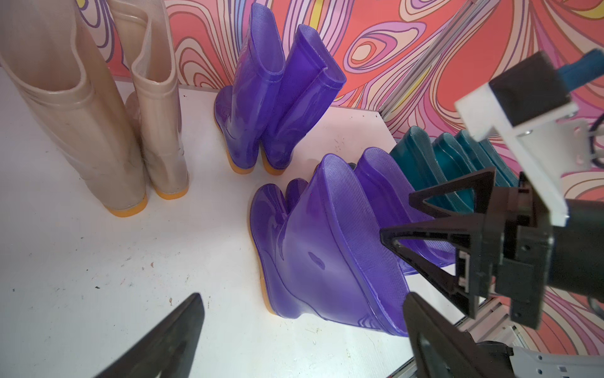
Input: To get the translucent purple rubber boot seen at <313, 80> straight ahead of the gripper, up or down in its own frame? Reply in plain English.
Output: In the tool frame, the vertical direction toward the translucent purple rubber boot seen at <313, 80> is up.
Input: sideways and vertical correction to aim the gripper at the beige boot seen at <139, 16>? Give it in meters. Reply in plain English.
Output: The offset is 0.181 meters to the left and 0.139 meters up.
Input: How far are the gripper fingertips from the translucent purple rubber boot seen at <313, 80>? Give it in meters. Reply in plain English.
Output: 0.329 meters from the fingertips.
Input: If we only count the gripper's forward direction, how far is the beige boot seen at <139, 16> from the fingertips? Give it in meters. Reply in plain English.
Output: 0.225 meters ahead.
